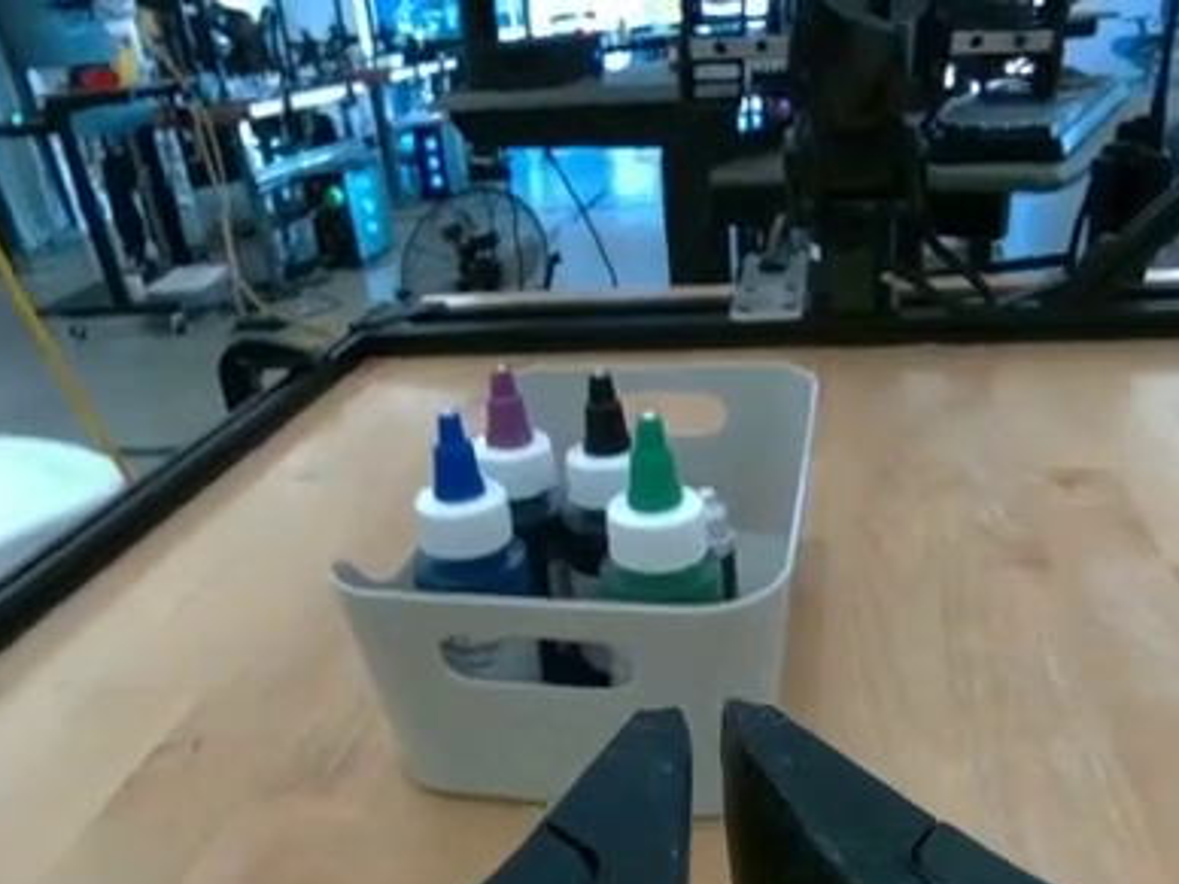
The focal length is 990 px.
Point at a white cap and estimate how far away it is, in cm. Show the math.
Pixel: (660, 542)
Endpoints: (609, 530), (706, 530)
Size in the image = 706 - 609 = 97 px
True size ~ 2.6 cm
Distance from the camera = focal length * true size / size in the image = 990 * 2.6 / 97 = 26.5 cm
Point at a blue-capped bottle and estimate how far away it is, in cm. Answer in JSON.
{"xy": [469, 560], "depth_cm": 28.2}
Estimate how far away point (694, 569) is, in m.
0.27
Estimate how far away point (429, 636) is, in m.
0.28
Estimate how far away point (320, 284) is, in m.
4.06
